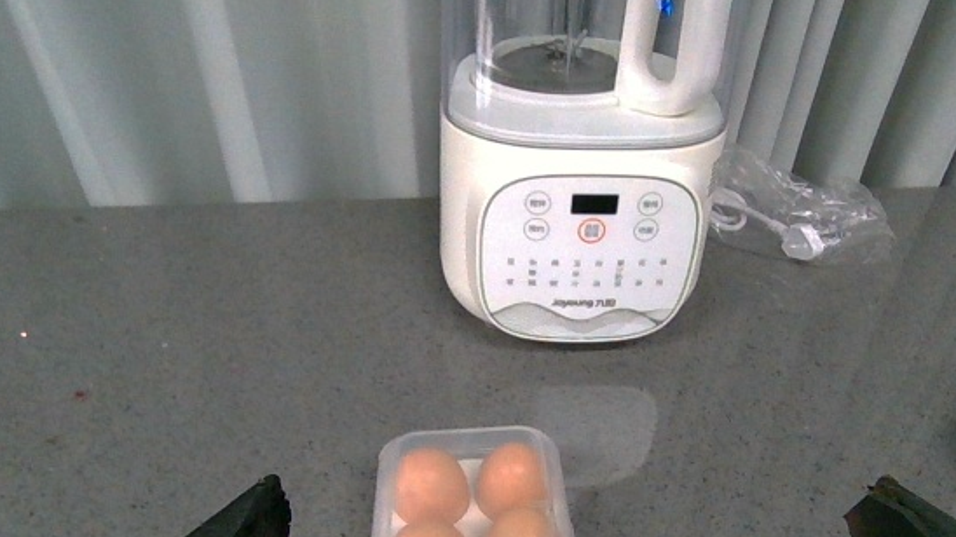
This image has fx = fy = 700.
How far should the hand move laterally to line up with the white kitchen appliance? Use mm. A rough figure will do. Right by 42 millimetres.
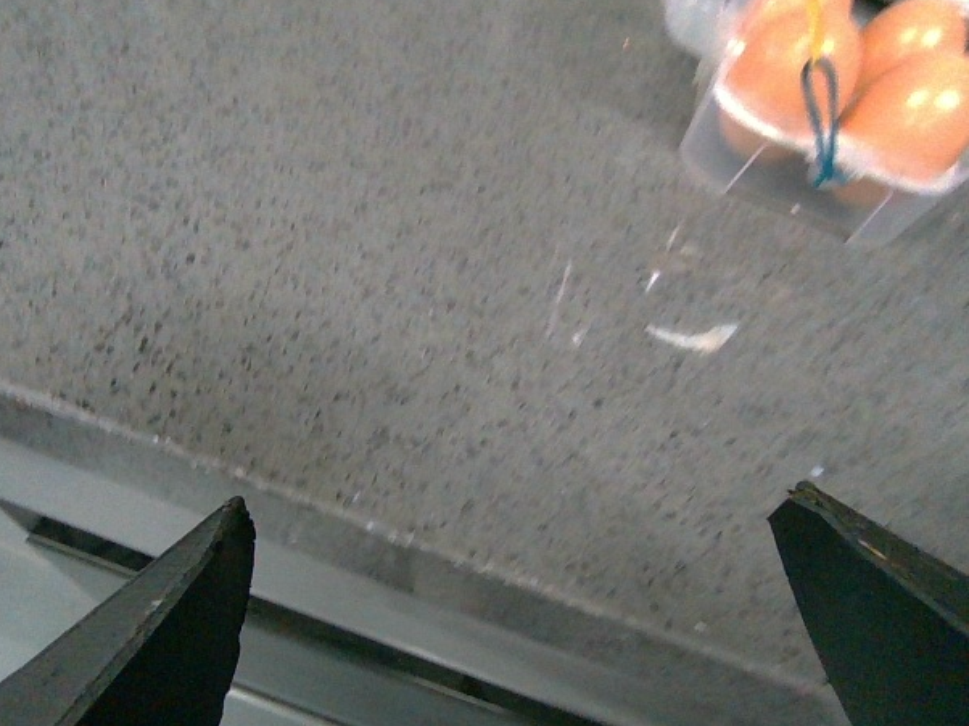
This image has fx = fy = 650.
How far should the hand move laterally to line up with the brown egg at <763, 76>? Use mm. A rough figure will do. Right by 103 millimetres.
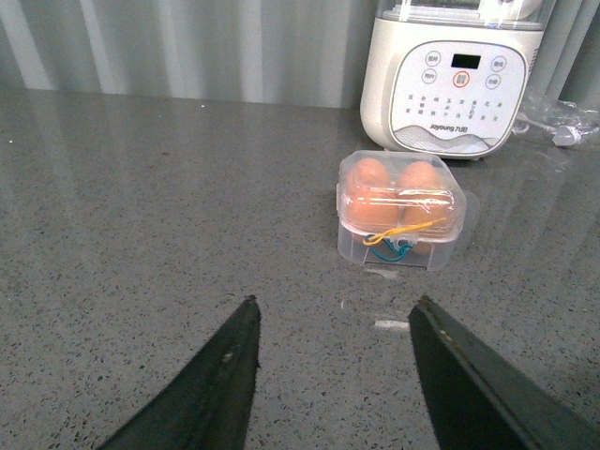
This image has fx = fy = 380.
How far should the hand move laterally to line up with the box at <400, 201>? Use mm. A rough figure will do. Right by 71 millimetres.
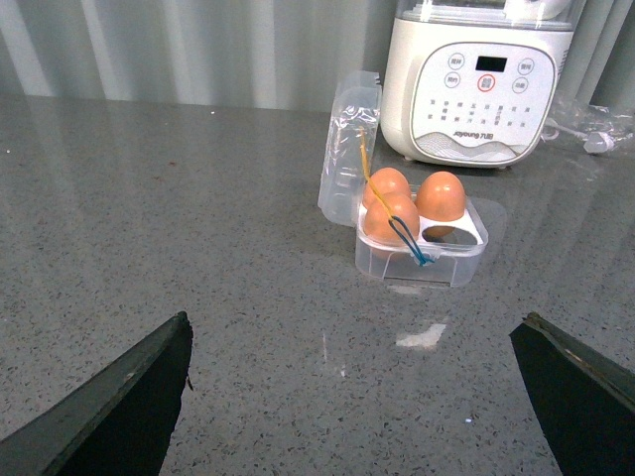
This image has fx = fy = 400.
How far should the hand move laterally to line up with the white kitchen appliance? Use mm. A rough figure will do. Right by 165 millimetres.
